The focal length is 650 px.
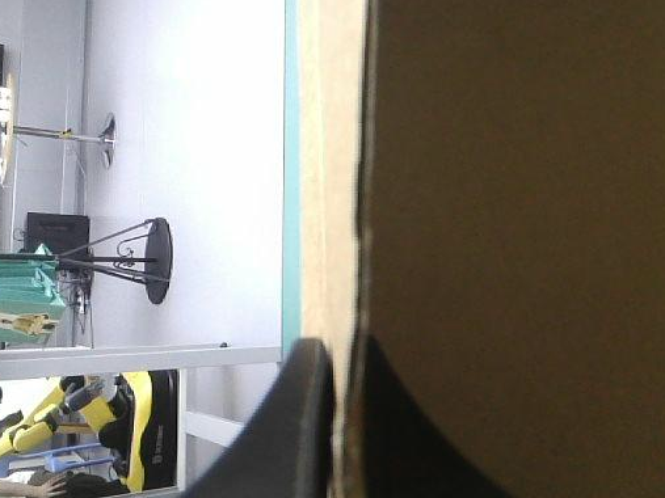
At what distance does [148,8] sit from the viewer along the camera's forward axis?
10.920ft

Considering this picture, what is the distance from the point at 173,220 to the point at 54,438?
0.979 meters

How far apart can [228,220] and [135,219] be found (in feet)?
3.526

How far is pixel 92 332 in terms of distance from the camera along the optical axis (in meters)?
3.808

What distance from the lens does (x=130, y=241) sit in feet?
10.676

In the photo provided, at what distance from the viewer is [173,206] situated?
113.46 inches

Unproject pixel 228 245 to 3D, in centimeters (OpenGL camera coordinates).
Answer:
(-38.3, 1.3, -239.6)

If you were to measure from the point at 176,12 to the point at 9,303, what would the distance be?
1577 mm

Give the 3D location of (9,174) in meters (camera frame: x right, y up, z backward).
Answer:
(-1.799, 0.416, -3.629)

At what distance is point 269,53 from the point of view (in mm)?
2231

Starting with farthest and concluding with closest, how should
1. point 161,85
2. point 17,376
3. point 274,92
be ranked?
point 161,85
point 274,92
point 17,376

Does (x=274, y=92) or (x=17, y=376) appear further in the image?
(x=274, y=92)

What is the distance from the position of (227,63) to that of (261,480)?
2583 mm

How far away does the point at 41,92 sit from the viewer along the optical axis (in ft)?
12.396

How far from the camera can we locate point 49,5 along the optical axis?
381.2 cm

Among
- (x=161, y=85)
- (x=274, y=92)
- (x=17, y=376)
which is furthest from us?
(x=161, y=85)

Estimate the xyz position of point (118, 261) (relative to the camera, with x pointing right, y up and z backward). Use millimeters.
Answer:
(-1001, -57, -3055)

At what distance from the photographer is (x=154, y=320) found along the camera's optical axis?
2993mm

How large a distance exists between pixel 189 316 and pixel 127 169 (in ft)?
3.859

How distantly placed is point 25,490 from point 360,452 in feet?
8.018

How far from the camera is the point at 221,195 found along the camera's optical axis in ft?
8.133

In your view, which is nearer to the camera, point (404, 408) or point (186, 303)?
point (404, 408)
